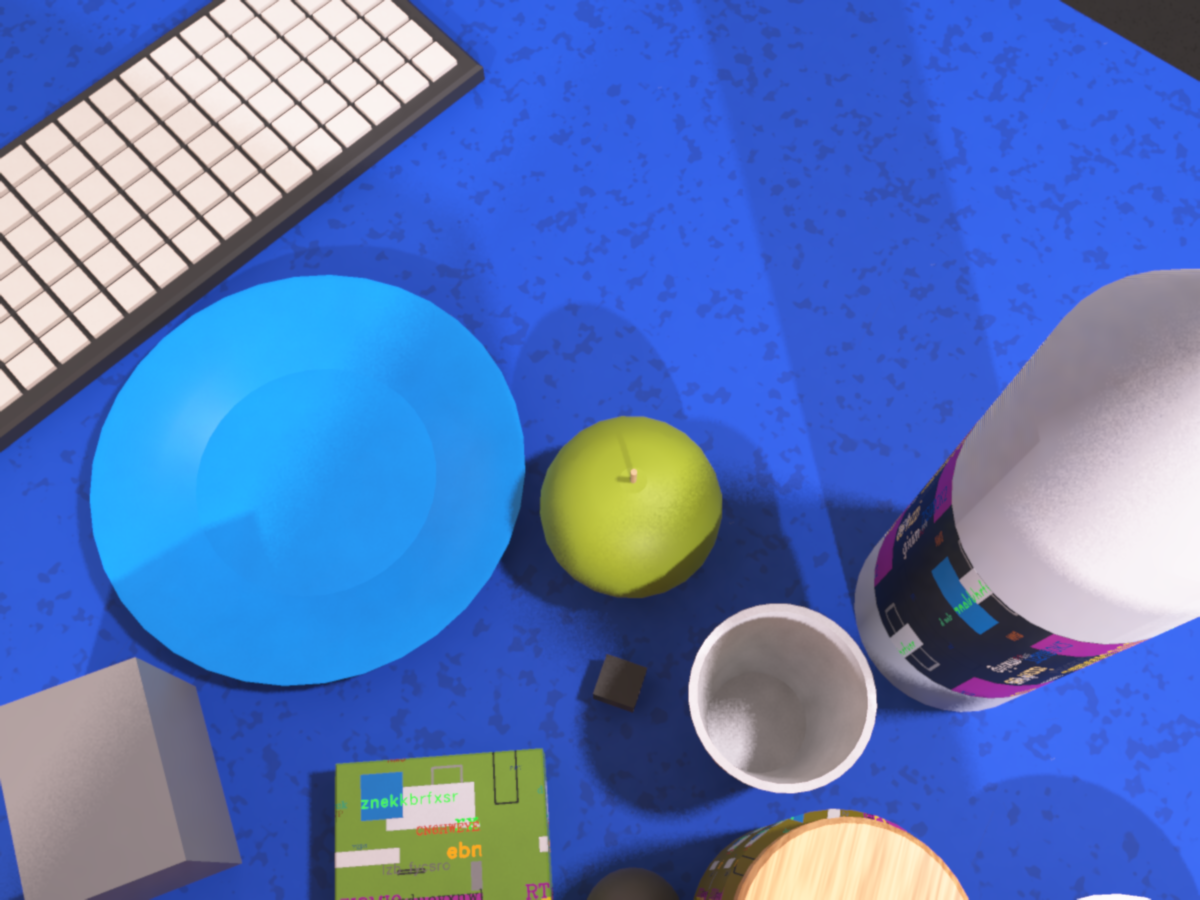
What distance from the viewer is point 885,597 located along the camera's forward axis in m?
0.473

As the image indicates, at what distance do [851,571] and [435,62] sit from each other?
1.078 feet

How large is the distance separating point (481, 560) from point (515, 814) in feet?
0.355

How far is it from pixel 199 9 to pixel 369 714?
0.391 m

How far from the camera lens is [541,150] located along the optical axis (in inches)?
23.99

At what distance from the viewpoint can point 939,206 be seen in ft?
1.963

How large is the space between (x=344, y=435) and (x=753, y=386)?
193 mm

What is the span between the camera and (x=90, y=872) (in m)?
0.423

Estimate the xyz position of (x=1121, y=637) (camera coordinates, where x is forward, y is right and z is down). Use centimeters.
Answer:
(35.8, 15.7, 5.6)

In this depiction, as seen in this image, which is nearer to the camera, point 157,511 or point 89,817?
point 89,817

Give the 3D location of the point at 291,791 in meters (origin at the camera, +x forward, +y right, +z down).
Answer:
(0.501, -0.130, 0.144)

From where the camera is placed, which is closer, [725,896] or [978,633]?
[725,896]

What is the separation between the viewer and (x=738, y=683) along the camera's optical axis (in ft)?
1.682

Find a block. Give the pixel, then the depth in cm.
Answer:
[619,683], 50.2 cm

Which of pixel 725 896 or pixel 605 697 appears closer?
pixel 725 896

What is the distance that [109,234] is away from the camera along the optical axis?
0.576 meters

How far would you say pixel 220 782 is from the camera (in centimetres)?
50.2

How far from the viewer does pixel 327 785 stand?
0.502 m
